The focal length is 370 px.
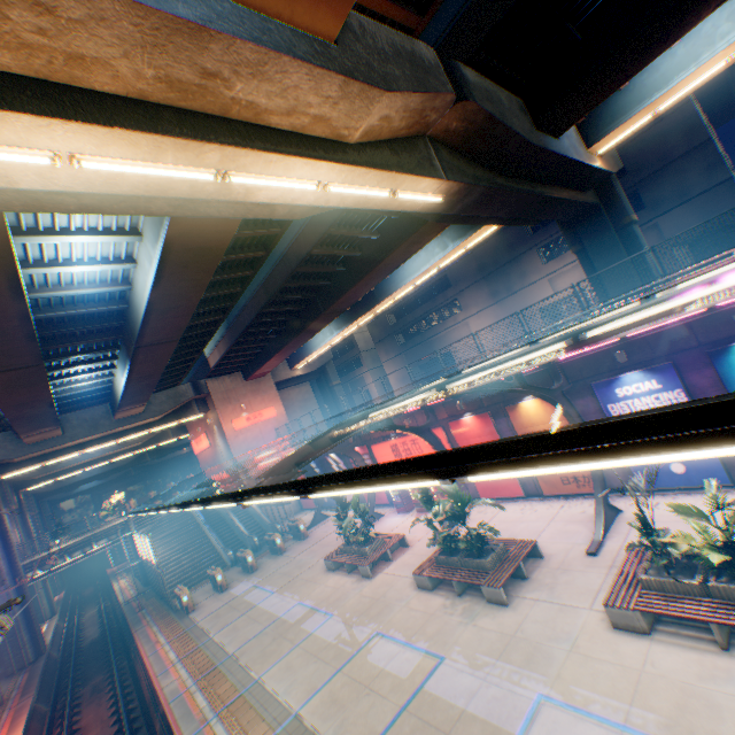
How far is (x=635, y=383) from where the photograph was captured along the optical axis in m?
13.2

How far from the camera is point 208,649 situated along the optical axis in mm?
15938

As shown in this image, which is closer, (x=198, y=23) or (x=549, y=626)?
(x=198, y=23)

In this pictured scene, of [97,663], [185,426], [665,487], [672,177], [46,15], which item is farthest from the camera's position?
[185,426]

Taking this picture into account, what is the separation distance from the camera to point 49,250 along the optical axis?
461 inches

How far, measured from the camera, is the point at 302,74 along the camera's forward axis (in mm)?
6590

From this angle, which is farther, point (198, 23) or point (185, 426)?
point (185, 426)

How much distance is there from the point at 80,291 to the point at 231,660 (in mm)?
15260

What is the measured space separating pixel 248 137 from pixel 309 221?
1135cm

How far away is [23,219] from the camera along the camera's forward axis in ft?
32.9

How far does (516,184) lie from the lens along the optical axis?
14227mm

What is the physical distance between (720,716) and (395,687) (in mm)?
6753

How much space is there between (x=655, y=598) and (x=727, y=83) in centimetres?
8540

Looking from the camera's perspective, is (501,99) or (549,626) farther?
(501,99)

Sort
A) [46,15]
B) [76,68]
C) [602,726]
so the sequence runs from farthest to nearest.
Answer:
[602,726] > [76,68] > [46,15]

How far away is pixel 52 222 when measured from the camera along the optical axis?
10664 millimetres

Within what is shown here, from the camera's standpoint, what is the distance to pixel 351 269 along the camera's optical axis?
21672mm

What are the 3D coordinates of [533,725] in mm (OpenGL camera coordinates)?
(3302, -7118, -7312)

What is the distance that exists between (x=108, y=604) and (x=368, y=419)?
43.4 metres

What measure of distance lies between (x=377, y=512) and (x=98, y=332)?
18848 mm

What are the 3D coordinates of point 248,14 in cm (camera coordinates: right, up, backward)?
(-192, 571, -594)

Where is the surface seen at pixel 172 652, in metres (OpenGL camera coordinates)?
(-9.00, -13.20, -17.00)

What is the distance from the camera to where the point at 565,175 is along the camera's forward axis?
52.5ft
